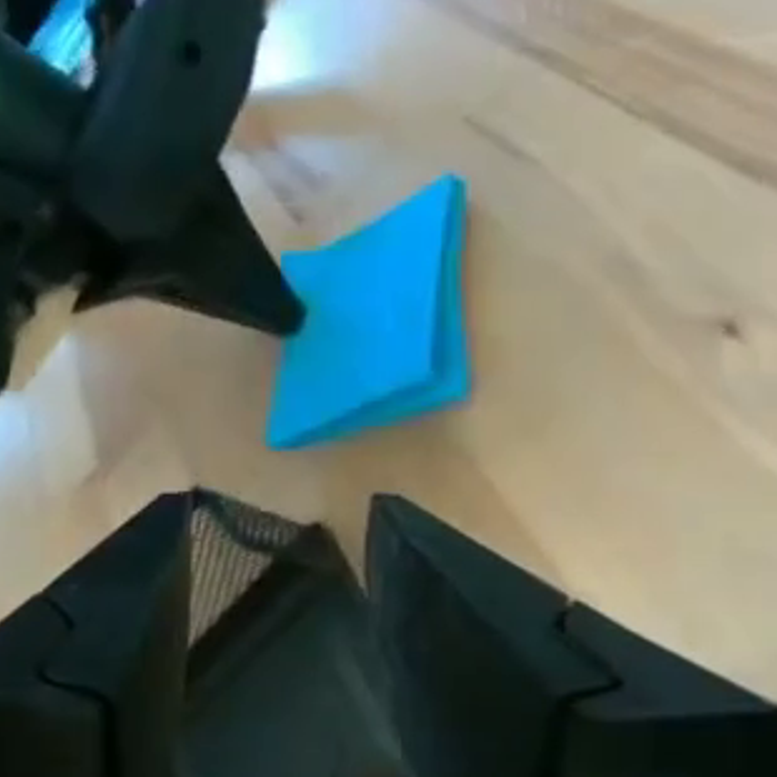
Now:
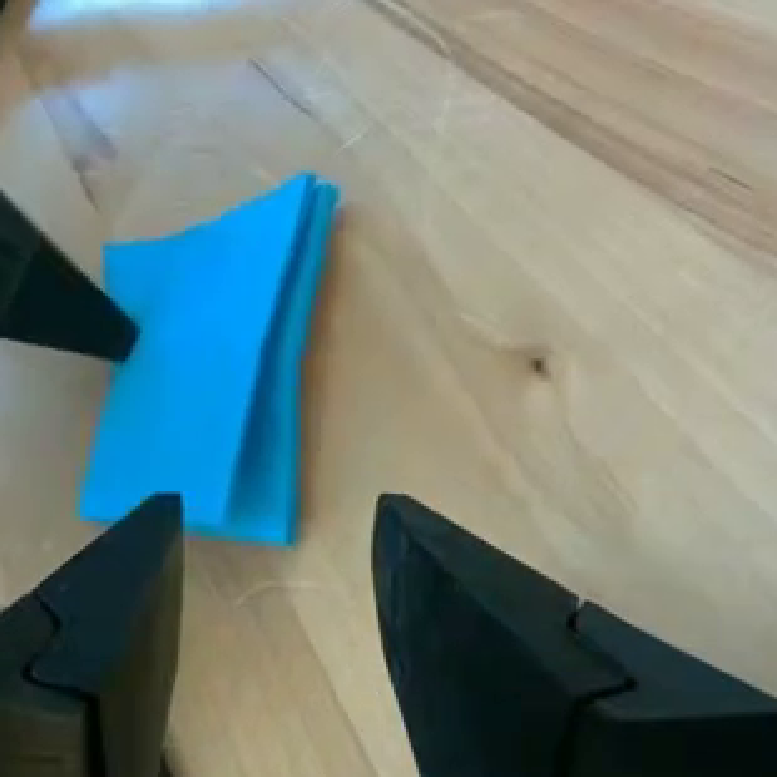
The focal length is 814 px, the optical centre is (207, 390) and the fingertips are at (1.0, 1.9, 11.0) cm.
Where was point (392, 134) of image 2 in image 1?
[601, 173]
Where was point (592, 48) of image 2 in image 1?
out of view
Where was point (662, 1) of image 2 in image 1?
out of view
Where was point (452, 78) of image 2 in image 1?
[654, 137]
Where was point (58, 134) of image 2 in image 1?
[262, 173]
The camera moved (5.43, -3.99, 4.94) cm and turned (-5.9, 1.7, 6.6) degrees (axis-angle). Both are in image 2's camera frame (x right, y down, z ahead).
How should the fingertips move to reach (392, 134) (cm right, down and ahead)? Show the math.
Same point in image 1: (601, 173)
Lens distortion: small
With the camera's turn undone = (601, 173) rotated by (5.9, -1.7, -6.6) degrees = (552, 40)
Parallax in x = 552 - 392 = 160 px
Pixels from centre = 552 - 207 = 345 px
Depth = (focal length · move right - pixels from centre · move ahead) / parallax = (814 · 5.43 - 345 · 4.94) / 160 = (4420.02 - 1704.3) / 160 = 2715.72 / 160 = 17.0 cm
Right of the camera = (x - centre x) · depth / focal length = (392 - 207) · 17.0 / 814 = 3.9 cm
Down from the camera = (y - centre y) · depth / focal length = (134 - 390) · 17.0 / 814 = -5.3 cm
From the fingertips = (right, down, depth) - fingertips = (3.9, -5.3, 17.0) - (1.0, 1.9, 11.0) = (2.9, -7.2, 6.0) cm
If I closed now, would that point be between the fingertips? no
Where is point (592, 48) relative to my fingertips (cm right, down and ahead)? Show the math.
Same point in image 1: out of view, so can't triangulate
Estimated depth ≈ 13.2 cm
Right of the camera = (x - centre x) · depth / focal length = (592 - 207) · 13.2 / 814 = 6.2 cm
Down from the camera = (y - centre y) · depth / focal length = (48 - 390) · 13.2 / 814 = -5.5 cm
From the fingertips = (right, down, depth) - fingertips = (6.2, -5.5, 13.2) - (1.0, 1.9, 11.0) = (5.2, -7.4, 2.2) cm
If I closed now, would that point be between the fingertips? no
